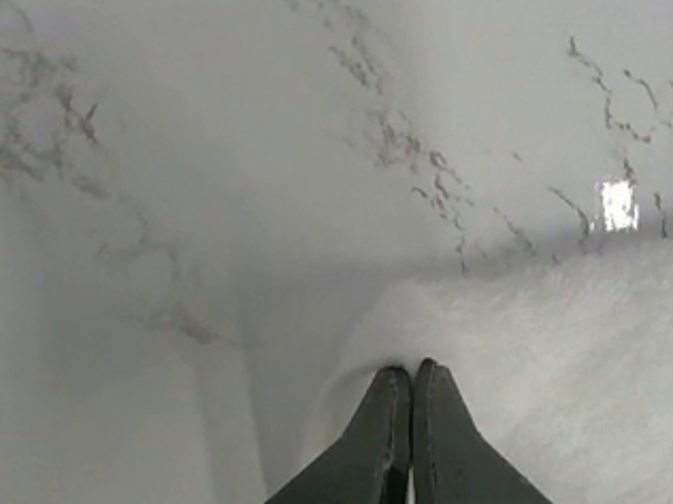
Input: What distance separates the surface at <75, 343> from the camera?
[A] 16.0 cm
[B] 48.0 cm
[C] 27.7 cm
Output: A
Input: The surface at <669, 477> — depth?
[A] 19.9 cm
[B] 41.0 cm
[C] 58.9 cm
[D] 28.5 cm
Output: A
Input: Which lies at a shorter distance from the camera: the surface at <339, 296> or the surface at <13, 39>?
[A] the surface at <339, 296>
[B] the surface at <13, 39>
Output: B
